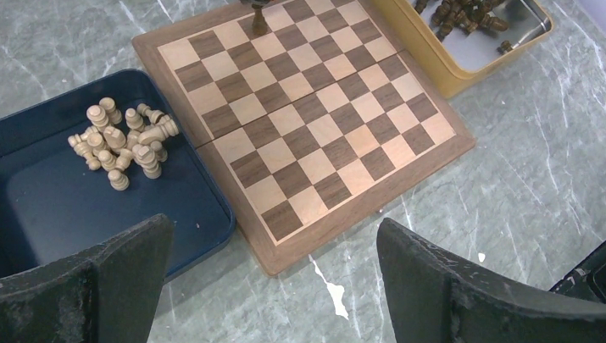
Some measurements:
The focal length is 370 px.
Q: Which of the surface at x=173, y=203 or the surface at x=103, y=339 is the shorter distance from the camera?
A: I'd say the surface at x=103, y=339.
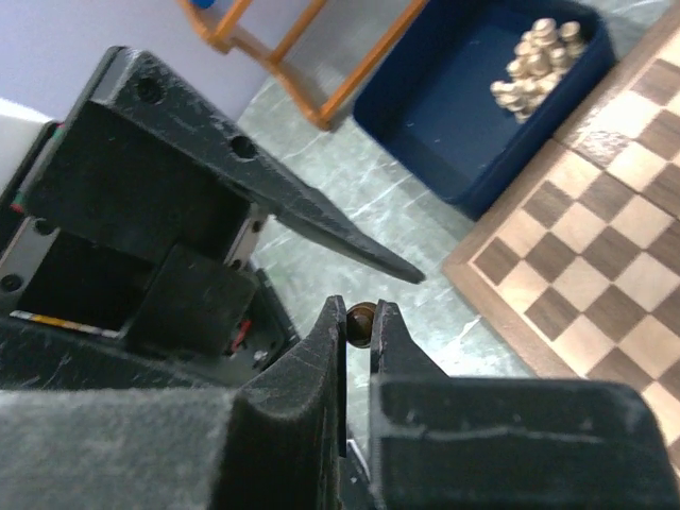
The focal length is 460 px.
Q: Which of the surface at x=388, y=455 or the surface at x=175, y=302 is the shorter distance from the camera?
A: I'd say the surface at x=388, y=455.
